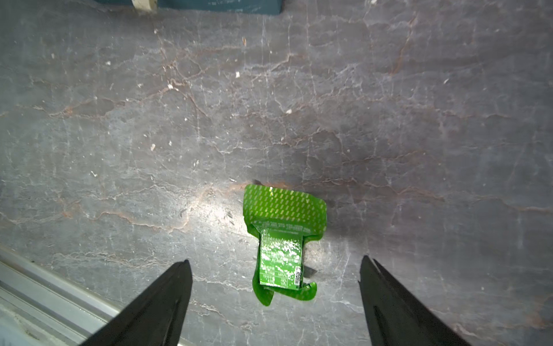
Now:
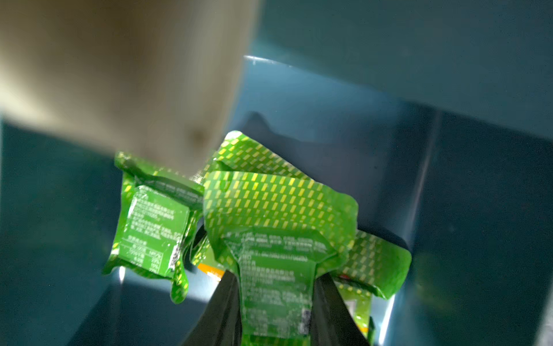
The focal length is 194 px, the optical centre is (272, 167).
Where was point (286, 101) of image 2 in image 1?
out of view
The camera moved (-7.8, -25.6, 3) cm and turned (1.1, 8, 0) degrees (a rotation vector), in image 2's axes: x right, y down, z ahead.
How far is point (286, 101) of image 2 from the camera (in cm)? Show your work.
Same point in image 1: out of view, so can't triangulate
Depth by eye: about 11.8 cm
